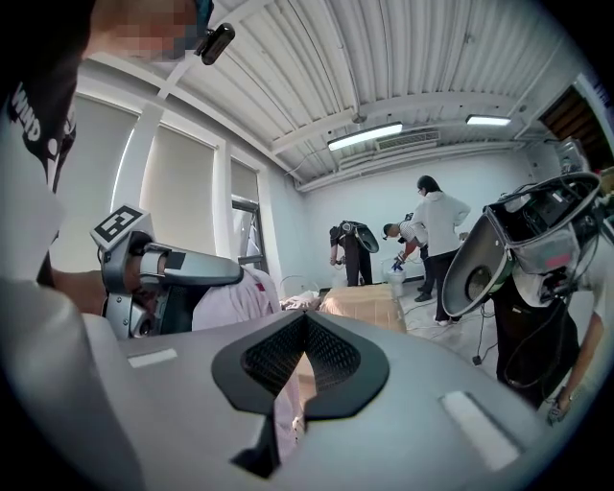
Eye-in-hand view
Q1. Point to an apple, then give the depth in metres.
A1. No apple in view, so I can't say.

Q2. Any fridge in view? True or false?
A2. False.

Q3. Give an estimate of the distance between point (311, 231) and point (425, 290).
A3. 2.49 m.

Q4. which one is more distant point (336, 170) or point (284, 261)
A4. Point (336, 170).

